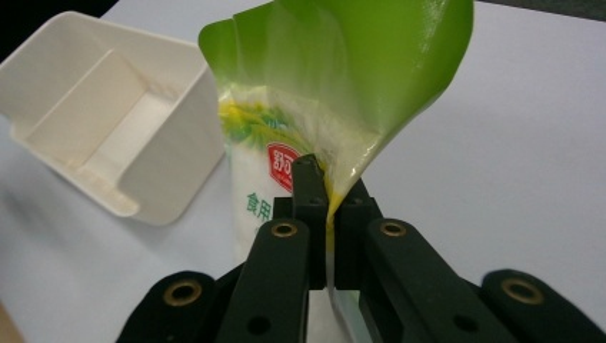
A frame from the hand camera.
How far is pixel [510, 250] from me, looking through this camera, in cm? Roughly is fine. That's 21 cm.
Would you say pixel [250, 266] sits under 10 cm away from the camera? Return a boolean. True
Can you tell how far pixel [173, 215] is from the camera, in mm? Around 272 mm.
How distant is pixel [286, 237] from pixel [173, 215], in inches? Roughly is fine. Looks like 9 in.
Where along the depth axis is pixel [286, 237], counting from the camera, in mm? I'd estimate 71 mm.
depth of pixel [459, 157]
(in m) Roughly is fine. Around 0.25 m.
